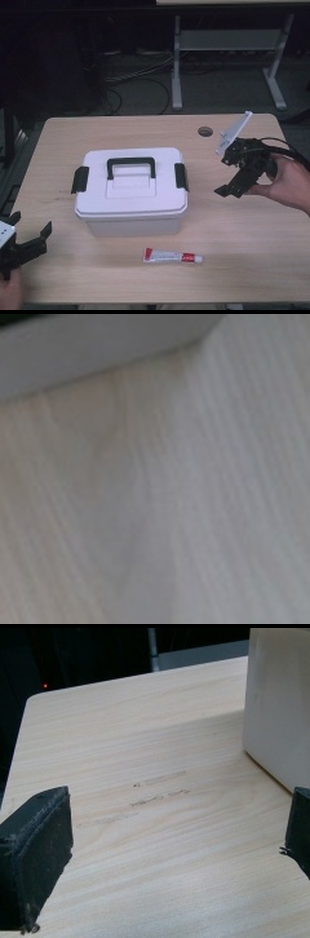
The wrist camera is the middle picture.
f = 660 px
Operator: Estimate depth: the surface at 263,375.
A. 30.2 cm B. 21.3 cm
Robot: A
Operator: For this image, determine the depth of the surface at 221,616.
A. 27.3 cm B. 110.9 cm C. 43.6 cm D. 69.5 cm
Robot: A
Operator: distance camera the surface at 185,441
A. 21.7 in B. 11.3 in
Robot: B
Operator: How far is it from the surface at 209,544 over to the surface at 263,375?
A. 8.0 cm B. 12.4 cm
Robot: A
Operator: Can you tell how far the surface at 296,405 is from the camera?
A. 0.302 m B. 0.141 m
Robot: A
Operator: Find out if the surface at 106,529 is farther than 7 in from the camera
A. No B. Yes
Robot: B
